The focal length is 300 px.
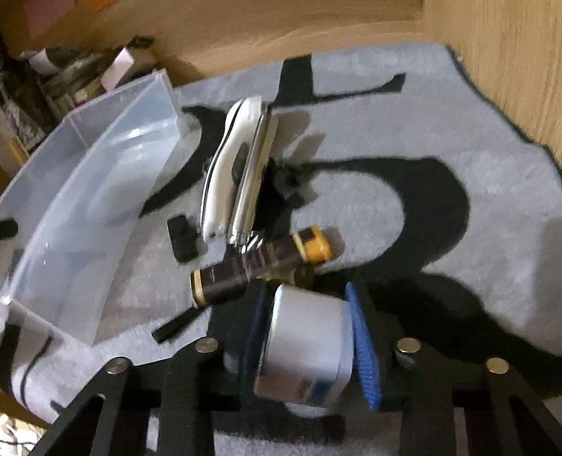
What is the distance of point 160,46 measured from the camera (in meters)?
0.404

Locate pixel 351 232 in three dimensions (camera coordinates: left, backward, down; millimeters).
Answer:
(-40, -169, 2)

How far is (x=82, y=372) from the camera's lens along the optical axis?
0.478ft

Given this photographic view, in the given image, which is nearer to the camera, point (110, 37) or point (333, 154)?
point (333, 154)

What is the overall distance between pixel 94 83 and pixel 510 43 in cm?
53.8

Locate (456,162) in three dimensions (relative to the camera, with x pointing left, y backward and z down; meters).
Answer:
(-0.121, -0.179, -0.045)

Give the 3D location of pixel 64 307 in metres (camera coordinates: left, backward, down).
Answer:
(0.134, -0.144, 0.049)

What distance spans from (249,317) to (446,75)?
1.022 ft

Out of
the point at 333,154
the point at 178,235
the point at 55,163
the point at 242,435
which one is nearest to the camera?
the point at 242,435

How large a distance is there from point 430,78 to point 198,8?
35.3cm

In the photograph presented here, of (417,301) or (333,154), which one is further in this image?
(333,154)

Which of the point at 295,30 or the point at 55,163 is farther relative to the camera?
the point at 295,30

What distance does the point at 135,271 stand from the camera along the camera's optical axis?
19.3 cm

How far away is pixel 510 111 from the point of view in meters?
0.183

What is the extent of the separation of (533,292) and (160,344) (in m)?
0.200

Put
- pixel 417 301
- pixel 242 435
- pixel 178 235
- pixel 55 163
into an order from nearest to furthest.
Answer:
pixel 242 435, pixel 417 301, pixel 178 235, pixel 55 163

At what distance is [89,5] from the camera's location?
0.331m

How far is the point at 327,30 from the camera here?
1.225ft

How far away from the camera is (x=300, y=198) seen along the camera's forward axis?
19.7 centimetres

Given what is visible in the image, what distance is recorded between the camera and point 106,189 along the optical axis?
194mm

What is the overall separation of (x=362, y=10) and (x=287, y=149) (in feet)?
0.962

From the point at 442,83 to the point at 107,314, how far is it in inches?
14.20

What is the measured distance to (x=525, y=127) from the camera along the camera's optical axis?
0.167 m
